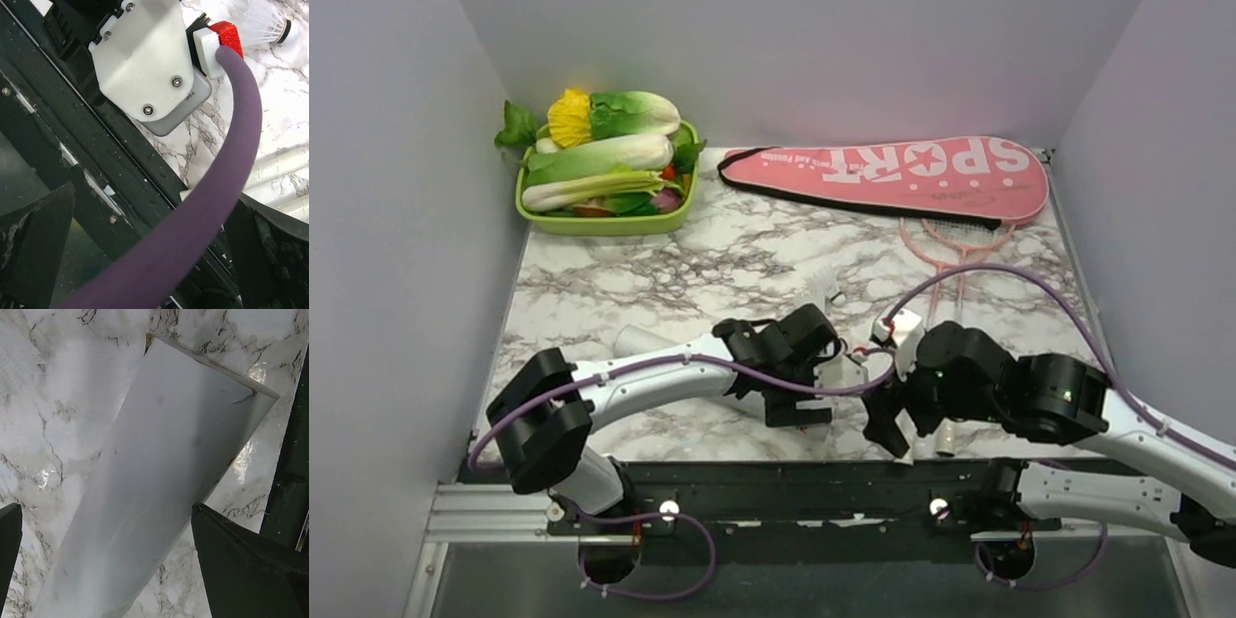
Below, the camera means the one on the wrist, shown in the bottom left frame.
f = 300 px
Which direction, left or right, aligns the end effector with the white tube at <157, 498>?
right

